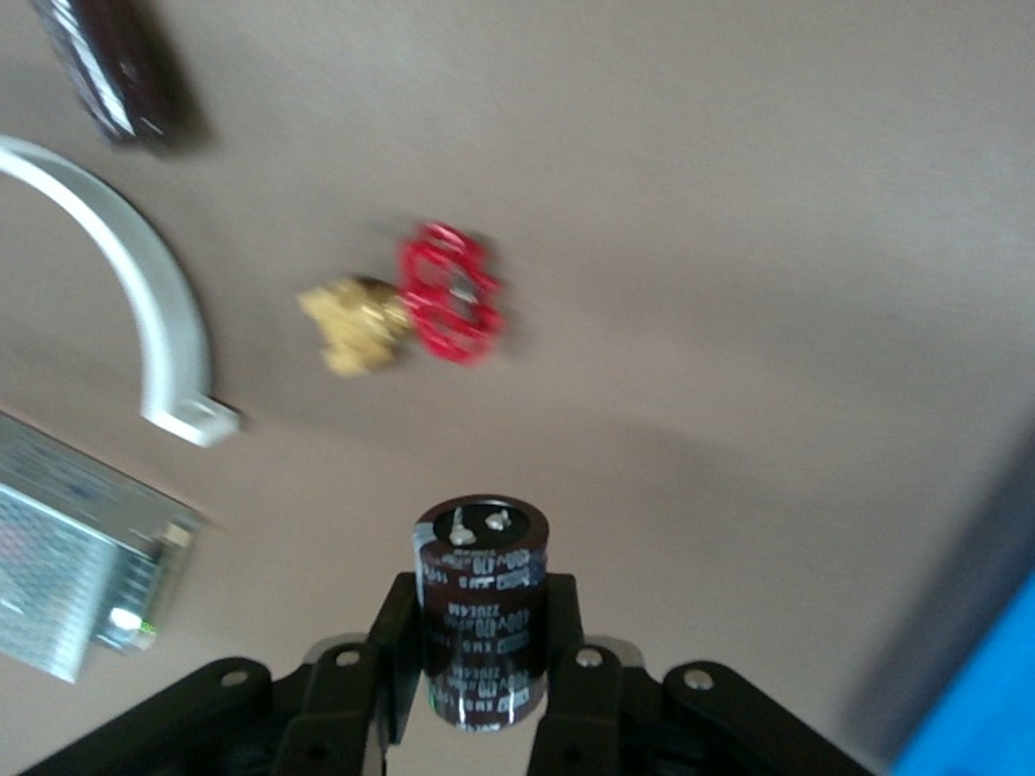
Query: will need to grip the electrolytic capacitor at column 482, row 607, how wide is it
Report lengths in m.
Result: 0.028 meters
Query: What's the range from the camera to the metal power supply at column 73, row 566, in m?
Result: 0.285 meters
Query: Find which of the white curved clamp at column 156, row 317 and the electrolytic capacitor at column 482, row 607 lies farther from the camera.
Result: The white curved clamp
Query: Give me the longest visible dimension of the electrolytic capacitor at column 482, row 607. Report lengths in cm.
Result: 5.4 centimeters
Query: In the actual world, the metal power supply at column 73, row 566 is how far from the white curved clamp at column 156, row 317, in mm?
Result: 130 millimeters
